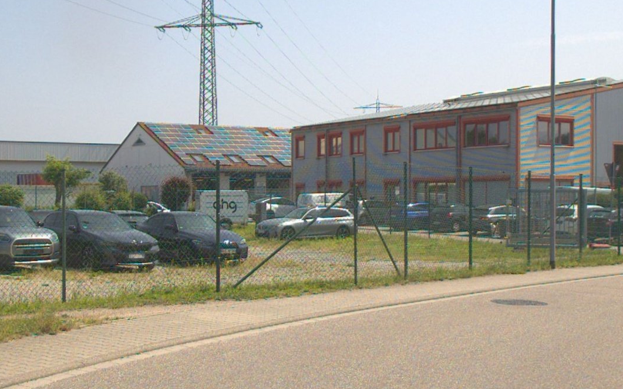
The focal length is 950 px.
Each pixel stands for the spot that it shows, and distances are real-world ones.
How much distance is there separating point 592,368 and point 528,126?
45366mm

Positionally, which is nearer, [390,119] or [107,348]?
[107,348]

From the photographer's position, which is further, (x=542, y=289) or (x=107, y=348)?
(x=542, y=289)

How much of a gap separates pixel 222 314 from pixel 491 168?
145ft

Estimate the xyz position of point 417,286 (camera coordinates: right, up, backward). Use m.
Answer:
(1.82, -1.52, -16.55)

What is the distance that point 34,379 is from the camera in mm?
7714

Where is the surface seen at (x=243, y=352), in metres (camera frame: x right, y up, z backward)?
(-0.68, -1.51, -9.47)

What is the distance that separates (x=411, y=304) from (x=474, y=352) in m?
4.17

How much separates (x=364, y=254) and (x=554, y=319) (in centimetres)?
2027

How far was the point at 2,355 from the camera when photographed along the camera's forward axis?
8.67 meters

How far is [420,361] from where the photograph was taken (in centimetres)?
936

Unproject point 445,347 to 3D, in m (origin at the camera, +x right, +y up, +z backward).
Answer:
(1.45, -1.57, -10.30)

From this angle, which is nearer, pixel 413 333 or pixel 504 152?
pixel 413 333

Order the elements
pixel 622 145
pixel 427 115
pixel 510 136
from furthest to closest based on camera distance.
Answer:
pixel 622 145 > pixel 427 115 > pixel 510 136

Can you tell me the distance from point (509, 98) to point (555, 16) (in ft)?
125

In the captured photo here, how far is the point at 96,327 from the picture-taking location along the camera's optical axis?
34.9ft

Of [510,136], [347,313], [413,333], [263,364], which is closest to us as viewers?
[263,364]

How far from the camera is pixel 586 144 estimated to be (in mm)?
56128

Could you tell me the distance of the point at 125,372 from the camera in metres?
8.28

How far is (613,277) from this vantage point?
19816 millimetres

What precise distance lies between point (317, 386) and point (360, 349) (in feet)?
7.16

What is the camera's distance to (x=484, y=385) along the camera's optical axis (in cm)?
823

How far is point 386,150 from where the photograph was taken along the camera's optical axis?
205 feet
